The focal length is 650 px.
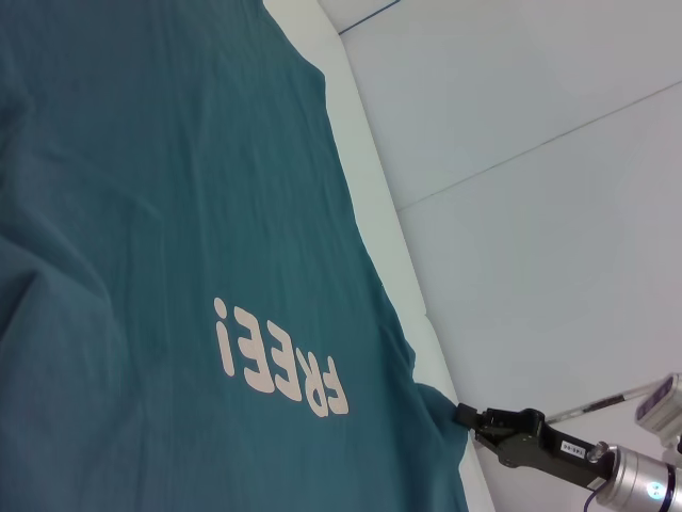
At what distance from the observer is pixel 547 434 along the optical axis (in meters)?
0.573

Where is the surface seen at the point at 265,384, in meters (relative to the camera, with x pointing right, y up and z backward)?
(-0.042, -0.076, -0.396)

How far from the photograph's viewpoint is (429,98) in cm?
107.3

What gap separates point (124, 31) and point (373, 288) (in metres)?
0.372

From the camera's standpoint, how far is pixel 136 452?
0.263m

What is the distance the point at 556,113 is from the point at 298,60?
41.1 centimetres

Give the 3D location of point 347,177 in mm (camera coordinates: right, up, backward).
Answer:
(17, 104, -815)

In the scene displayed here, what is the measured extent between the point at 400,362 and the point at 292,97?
0.312 meters

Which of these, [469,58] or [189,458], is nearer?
[189,458]

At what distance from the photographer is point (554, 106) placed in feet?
3.192

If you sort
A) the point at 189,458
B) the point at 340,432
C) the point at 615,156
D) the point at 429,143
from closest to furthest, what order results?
1. the point at 189,458
2. the point at 340,432
3. the point at 615,156
4. the point at 429,143

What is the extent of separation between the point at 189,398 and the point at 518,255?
0.695m

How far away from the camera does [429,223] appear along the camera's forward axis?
1.001 m

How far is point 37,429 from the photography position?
0.198m

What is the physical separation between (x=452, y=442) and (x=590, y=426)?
0.975ft

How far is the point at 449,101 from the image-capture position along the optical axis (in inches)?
41.51

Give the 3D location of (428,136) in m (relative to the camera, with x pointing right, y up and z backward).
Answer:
(0.153, 0.202, -1.053)

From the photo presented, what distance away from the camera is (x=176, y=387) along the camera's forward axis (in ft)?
1.018

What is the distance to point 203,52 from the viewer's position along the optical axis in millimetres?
524

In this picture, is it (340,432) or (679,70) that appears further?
(679,70)

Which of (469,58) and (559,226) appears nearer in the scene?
(559,226)

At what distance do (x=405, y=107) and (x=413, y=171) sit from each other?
4.81 inches

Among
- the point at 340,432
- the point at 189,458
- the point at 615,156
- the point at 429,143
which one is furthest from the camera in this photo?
the point at 429,143
